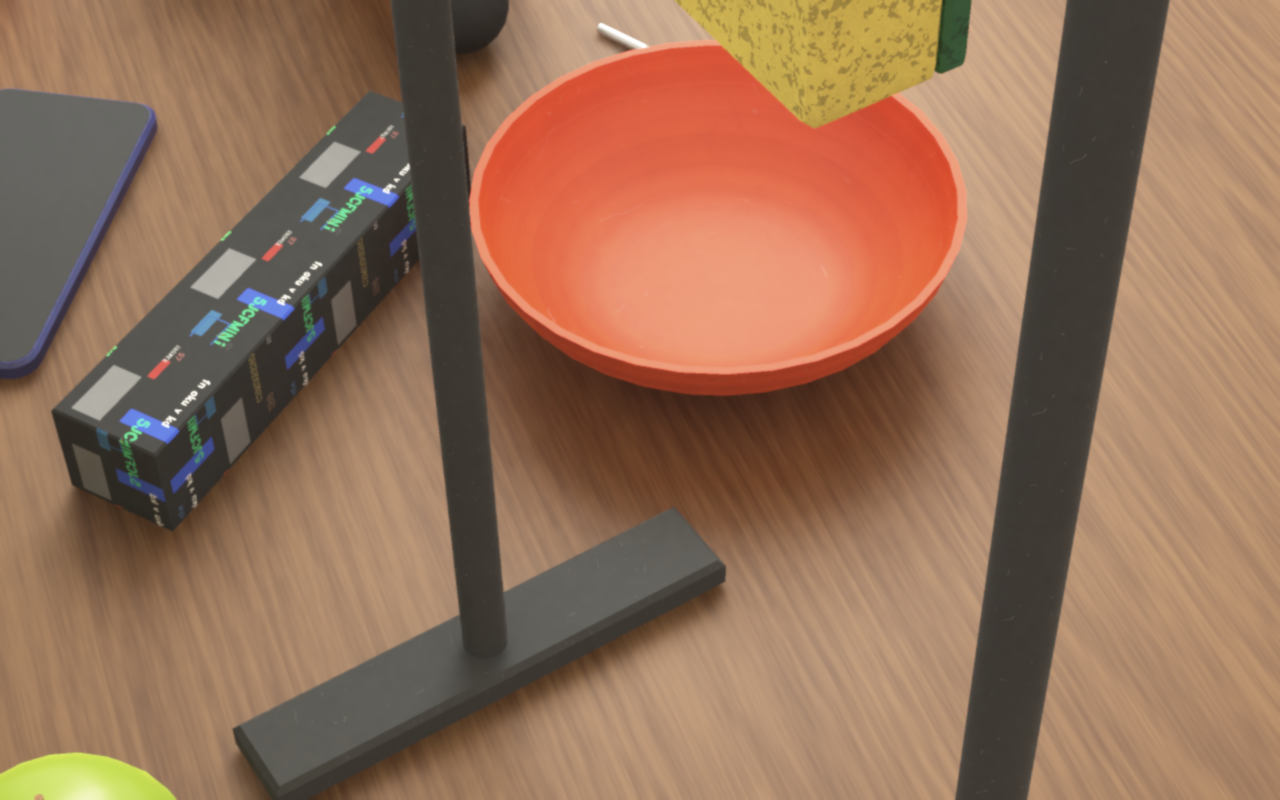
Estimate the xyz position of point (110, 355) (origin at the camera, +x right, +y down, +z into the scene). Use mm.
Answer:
(-175, -15, 802)

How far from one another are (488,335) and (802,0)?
458 millimetres

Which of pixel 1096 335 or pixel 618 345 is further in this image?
pixel 618 345

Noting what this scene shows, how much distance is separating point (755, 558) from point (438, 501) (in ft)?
0.354

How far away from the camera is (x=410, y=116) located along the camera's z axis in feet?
1.938

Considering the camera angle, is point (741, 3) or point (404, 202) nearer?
point (741, 3)

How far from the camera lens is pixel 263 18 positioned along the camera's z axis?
38.85 inches

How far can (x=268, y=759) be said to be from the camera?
2.368ft

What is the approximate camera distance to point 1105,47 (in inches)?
13.26

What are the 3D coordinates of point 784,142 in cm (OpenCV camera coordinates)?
(5.4, -9.6, 90.5)

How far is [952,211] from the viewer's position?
844 millimetres

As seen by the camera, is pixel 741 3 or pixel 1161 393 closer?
pixel 741 3

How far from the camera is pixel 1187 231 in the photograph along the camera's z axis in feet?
2.923

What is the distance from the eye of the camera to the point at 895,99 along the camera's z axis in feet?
2.881

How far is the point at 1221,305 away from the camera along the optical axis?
0.864m

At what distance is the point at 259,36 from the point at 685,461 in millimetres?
288

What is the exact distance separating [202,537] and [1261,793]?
13.60 inches
